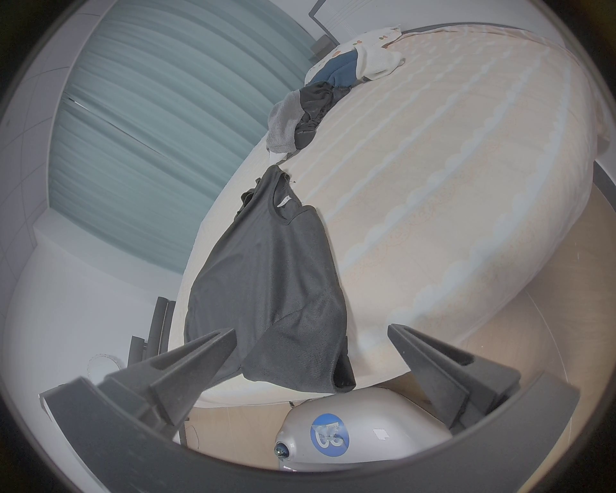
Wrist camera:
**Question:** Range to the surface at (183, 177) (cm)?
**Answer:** ~137.2 centimeters

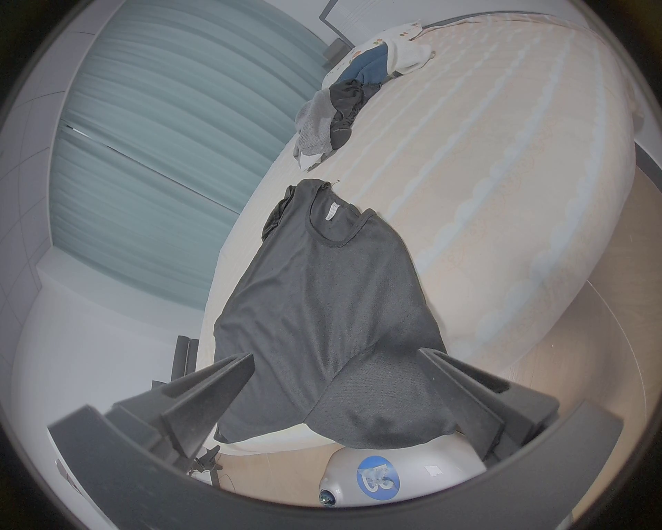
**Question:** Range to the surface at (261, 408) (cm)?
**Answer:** ~22.7 centimeters

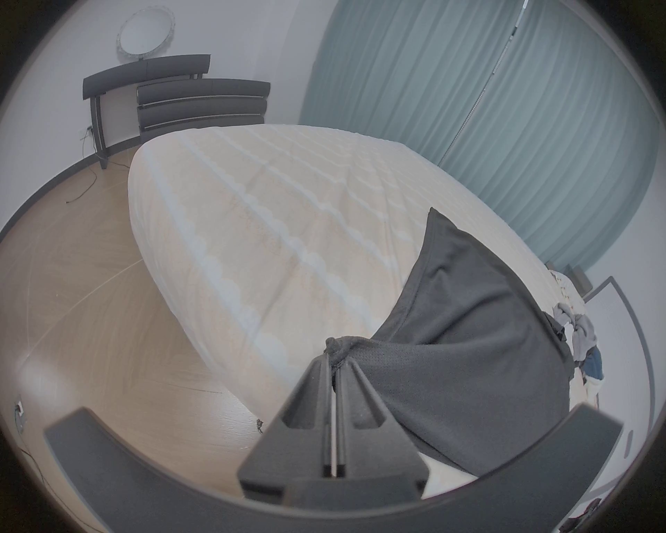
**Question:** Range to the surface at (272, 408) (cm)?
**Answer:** ~10.4 centimeters

